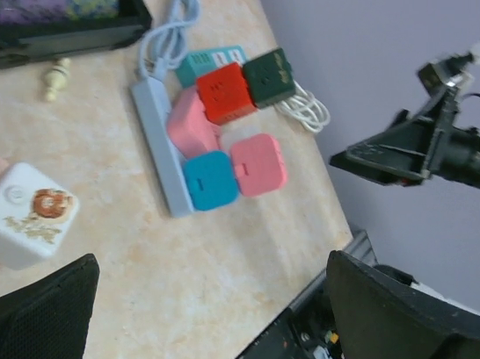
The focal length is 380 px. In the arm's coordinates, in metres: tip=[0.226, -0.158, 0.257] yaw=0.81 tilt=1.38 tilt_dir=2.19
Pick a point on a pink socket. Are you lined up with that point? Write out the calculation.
Pink socket: at (256, 155)
Where the gripper would land if it went straight down: (7, 324)
Offset right in the image ≈ 0.188 m
Offset up in the image ≈ 0.193 m
Image right, in the arm's axes = (cos(yaw), sin(yaw)) = (cos(0.81), sin(0.81)) = (0.689, 0.724)
Image up, in the arm's axes = (-sin(yaw), cos(yaw)) = (-0.724, 0.689)
Move = offset right × image right + offset up × image up = 0.188 × (0.689, 0.724) + 0.193 × (-0.724, 0.689) = (-0.010, 0.269) m
New position = tip + move = (0.226, -0.158) + (-0.010, 0.269) = (0.216, 0.111) m
Length of the move = √((-0.010)² + 0.269²) = 0.269 m
Lined up (within 0.02 m)? 0.269 ≥ 0.02, so no
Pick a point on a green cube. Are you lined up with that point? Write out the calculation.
Green cube: at (266, 70)
Where the gripper would land if it went straight down: (7, 324)
Offset right in the image ≈ 0.192 m
Offset up in the image ≈ 0.311 m
Image right, in the arm's axes = (cos(yaw), sin(yaw)) = (cos(0.81), sin(0.81)) = (0.689, 0.724)
Image up, in the arm's axes = (-sin(yaw), cos(yaw)) = (-0.724, 0.689)
Move = offset right × image right + offset up × image up = 0.192 × (0.689, 0.724) + 0.311 × (-0.724, 0.689) = (-0.093, 0.353) m
New position = tip + move = (0.226, -0.158) + (-0.093, 0.353) = (0.133, 0.195) m
Length of the move = √((-0.093)² + 0.353²) = 0.365 m
Lined up (within 0.02 m)? 0.365 ≥ 0.02, so no
